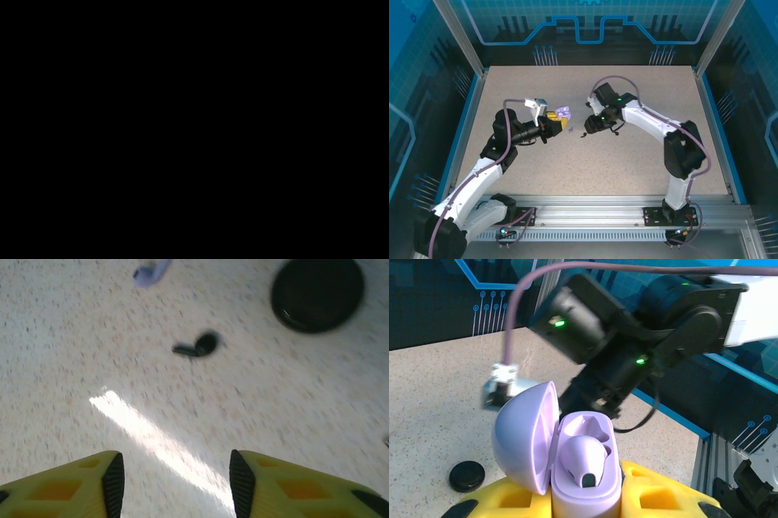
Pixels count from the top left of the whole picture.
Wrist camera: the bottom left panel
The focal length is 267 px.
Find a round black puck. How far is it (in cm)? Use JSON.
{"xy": [318, 290], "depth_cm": 14.6}
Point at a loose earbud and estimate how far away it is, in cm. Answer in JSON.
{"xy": [151, 269], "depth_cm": 19.5}
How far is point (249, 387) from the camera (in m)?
0.18
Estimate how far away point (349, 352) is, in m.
0.16
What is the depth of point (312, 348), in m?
0.17
